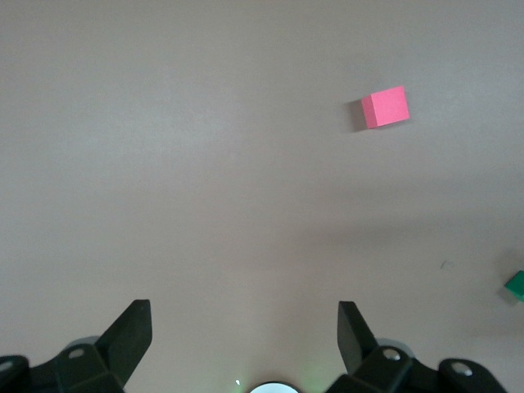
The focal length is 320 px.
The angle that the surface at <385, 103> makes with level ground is 1°.
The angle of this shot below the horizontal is 82°.
